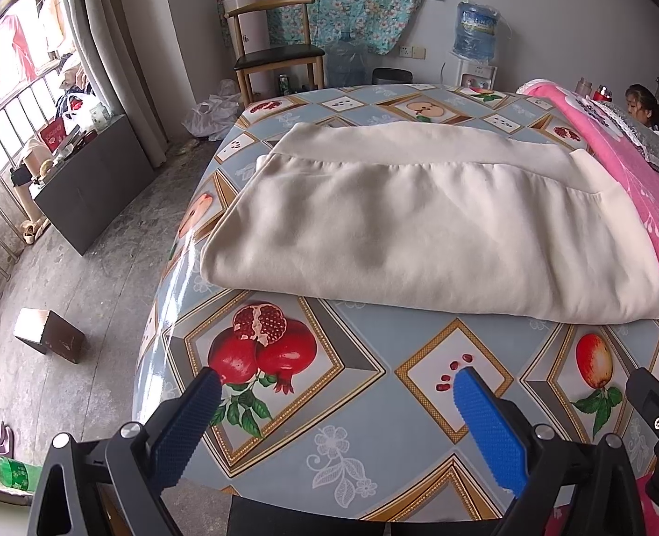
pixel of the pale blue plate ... pale blue plate not visible
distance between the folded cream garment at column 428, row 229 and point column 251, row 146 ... 26.9cm
